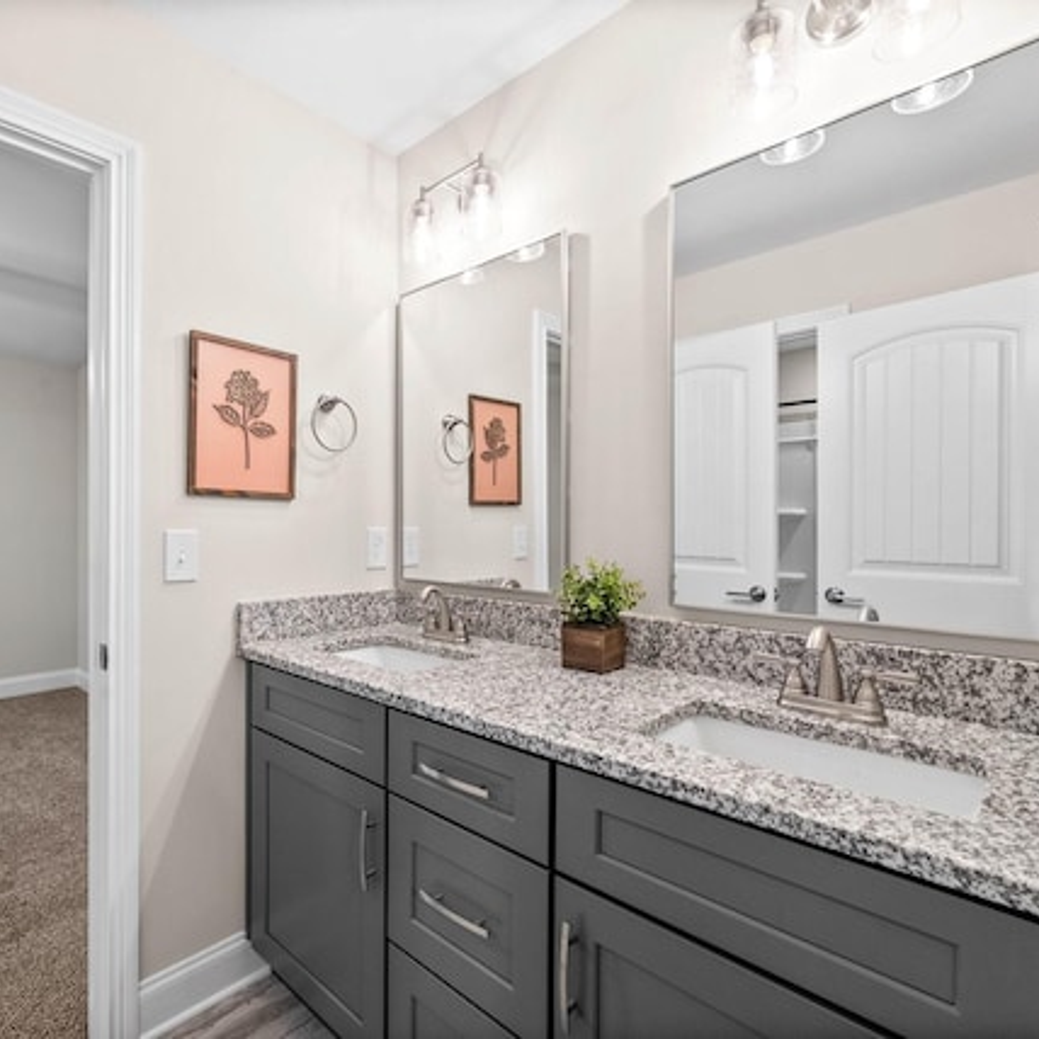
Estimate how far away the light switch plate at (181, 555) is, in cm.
165.4
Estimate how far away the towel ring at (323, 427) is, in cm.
197.6
